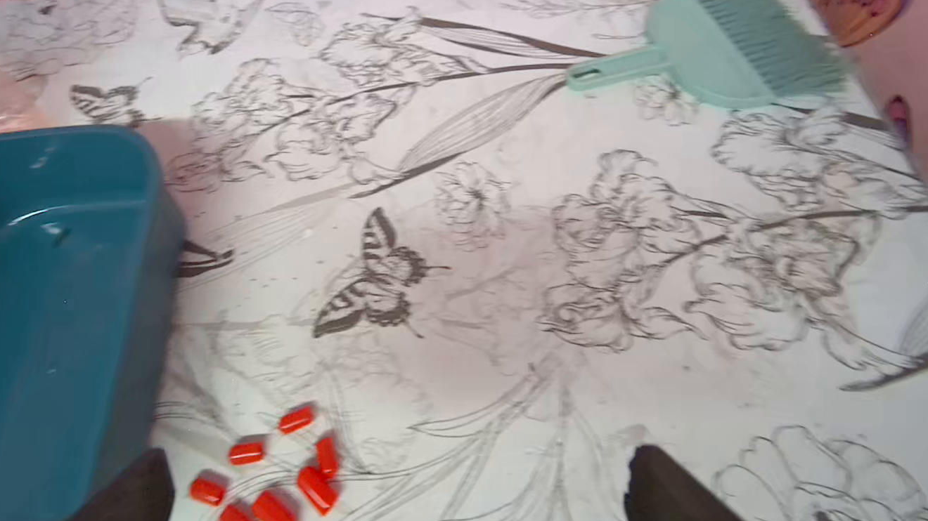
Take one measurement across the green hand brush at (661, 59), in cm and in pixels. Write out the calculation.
Real size ≈ 18.6 cm
Edge pixels: (567, 79), (803, 30)
Apparent size = √((803 - 567)² + (79 - 30)²) = 241 px
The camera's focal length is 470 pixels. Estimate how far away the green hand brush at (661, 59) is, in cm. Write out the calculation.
Distance from the camera = focal length · real size / apparent size = 470 · 18.6 / 241 = 36.3 cm
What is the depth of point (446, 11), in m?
0.424
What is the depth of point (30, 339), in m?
0.298
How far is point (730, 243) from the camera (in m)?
0.300
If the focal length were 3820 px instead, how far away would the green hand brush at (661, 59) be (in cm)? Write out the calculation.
Distance from the camera = focal length · real size / apparent size = 3820 · 18.6 / 241 = 294.8 cm
